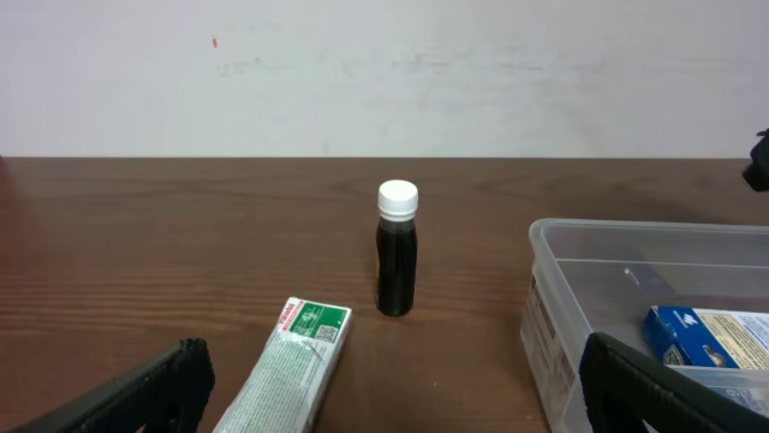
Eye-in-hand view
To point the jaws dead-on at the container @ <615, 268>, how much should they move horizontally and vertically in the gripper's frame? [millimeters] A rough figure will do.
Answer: 174 mm to the right, 93 mm down
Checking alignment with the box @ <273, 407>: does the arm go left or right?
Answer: Left
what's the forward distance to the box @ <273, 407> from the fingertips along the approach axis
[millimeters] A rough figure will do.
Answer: 87 mm
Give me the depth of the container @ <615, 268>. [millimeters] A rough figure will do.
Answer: 295 mm
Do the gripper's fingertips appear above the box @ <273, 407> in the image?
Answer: Yes
